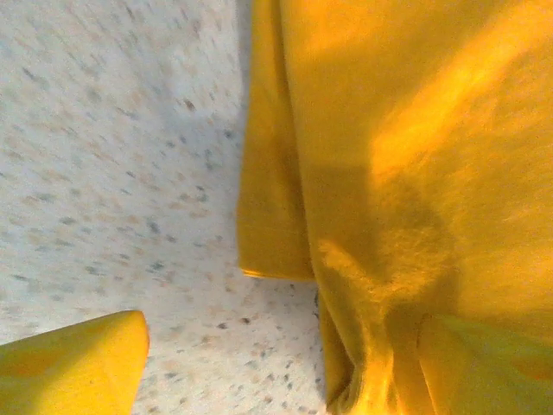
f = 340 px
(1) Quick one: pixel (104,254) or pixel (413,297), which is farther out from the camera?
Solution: pixel (104,254)
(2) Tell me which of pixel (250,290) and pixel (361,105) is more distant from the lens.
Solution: pixel (250,290)
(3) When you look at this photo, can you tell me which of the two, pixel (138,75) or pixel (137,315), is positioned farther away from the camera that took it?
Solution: pixel (138,75)
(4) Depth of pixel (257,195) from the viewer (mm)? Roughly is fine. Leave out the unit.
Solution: 105
